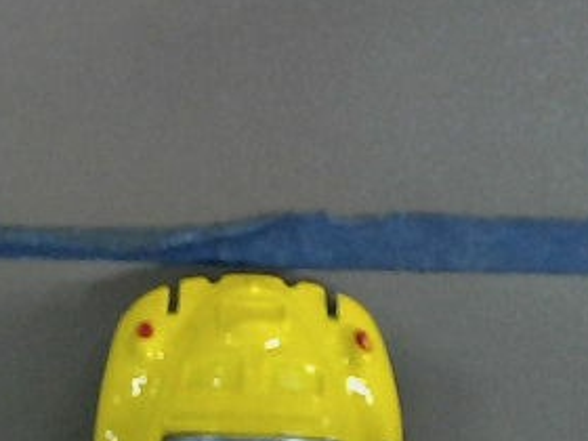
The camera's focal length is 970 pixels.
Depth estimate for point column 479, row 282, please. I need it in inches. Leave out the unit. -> 6.5
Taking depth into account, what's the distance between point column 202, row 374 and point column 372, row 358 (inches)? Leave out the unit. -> 1.0
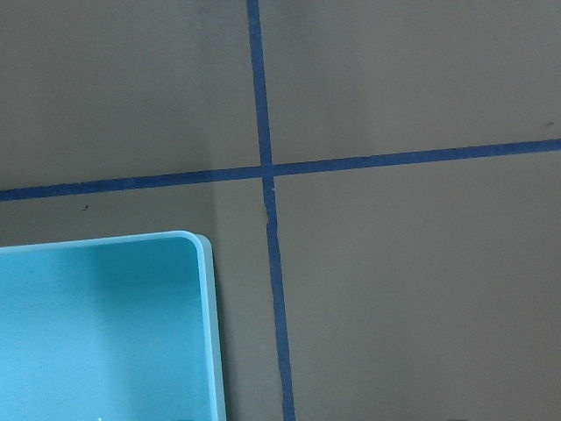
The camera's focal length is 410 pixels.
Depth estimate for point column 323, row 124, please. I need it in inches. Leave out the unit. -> 14.1
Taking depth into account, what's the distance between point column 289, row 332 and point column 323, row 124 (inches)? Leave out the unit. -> 7.4
